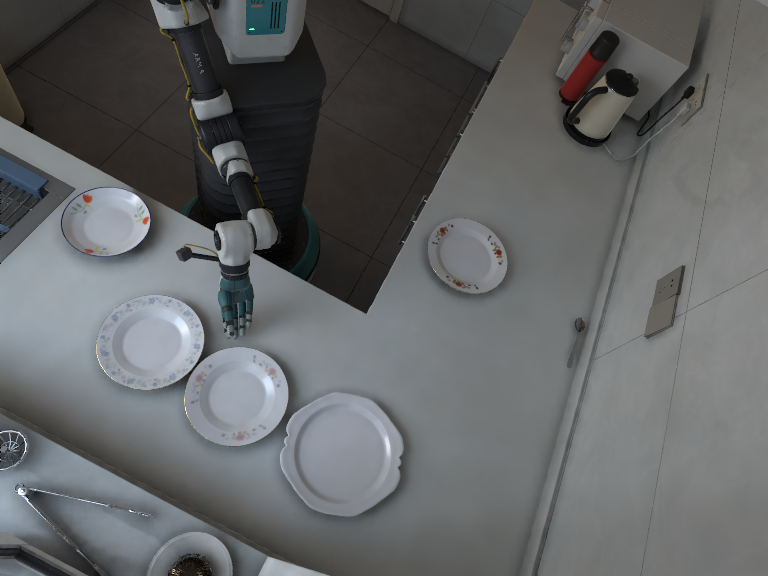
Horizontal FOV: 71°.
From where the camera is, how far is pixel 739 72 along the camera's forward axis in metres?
1.520

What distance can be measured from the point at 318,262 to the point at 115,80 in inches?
50.92

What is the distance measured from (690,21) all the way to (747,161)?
96.0 centimetres

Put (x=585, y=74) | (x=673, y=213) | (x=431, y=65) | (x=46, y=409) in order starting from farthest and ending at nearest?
(x=431, y=65)
(x=585, y=74)
(x=673, y=213)
(x=46, y=409)

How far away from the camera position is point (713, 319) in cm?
105.8

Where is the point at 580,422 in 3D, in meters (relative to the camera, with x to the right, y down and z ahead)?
(0.496, 0.340, 1.354)

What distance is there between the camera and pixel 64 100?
238.2cm

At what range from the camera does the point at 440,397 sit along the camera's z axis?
4.463 ft

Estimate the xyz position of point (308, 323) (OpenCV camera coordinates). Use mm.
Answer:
(-191, 90, 1359)

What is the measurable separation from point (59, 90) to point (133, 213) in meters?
1.492

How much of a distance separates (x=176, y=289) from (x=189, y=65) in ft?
1.693

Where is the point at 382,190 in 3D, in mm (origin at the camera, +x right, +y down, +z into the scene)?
(-7, -472, 2595)

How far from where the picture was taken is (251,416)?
1.222 metres

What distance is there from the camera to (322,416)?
126.1cm

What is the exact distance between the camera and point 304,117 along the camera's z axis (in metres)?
1.366

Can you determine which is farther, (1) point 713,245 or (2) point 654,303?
(2) point 654,303

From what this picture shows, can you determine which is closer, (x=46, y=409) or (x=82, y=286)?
(x=46, y=409)

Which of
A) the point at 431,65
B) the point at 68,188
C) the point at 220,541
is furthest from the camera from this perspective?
the point at 431,65

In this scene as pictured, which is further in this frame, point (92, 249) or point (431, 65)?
point (431, 65)

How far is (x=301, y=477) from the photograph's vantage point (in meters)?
1.186

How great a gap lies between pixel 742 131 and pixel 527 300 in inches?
26.54

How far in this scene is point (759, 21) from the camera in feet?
5.146

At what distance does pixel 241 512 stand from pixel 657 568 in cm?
79.4
